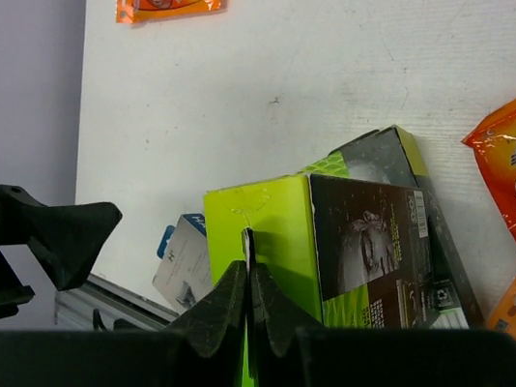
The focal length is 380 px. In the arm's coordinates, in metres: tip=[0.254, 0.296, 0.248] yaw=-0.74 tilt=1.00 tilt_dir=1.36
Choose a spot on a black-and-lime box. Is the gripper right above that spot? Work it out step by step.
Black-and-lime box: at (370, 225)
Spot straight below the gripper: (414, 225)
Error right in the picture ~ 0.025 m (as if seen from straight overhead; perspective puts the point's pixel left of the landing spot)
Error up in the picture ~ 0.012 m
Picture right, in the arm's axes = (cos(yaw), sin(yaw)) = (cos(-0.74), sin(-0.74)) = (0.738, -0.674)
Picture up, in the arm's axes = (-sin(yaw), cos(yaw)) = (0.674, 0.738)
Move = error right * picture right + error up * picture up = 0.025 * (0.738, -0.674) + 0.012 * (0.674, 0.738) = (0.027, -0.008) m
Goal = tip + move = (0.254, 0.296) + (0.027, -0.008) = (0.281, 0.288) m
Length of the move = sqrt(0.027**2 + (-0.008)**2) = 0.028 m
Lined up (within 0.02 m)? 0.028 >= 0.02, so no
